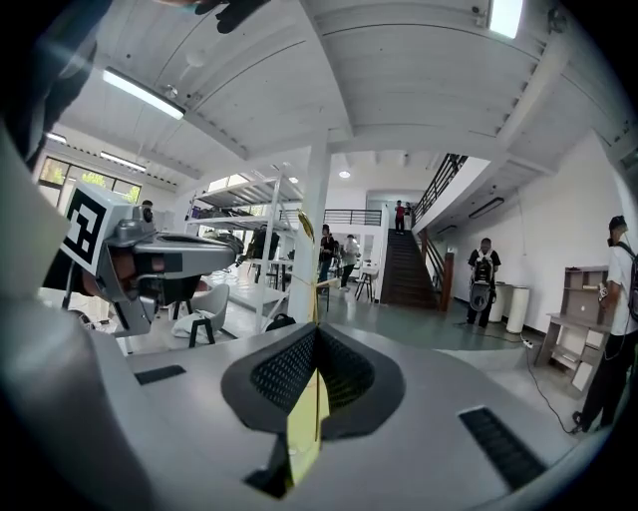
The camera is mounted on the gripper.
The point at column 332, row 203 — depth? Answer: 7.2 m
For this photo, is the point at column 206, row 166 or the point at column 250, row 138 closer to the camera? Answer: the point at column 250, row 138
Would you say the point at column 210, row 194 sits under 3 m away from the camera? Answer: yes
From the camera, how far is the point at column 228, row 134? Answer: 1.8 m
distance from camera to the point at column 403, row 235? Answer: 5.3 m
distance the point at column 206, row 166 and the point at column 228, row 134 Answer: 1.5 m
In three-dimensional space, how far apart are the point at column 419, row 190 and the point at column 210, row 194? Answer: 7.5 m
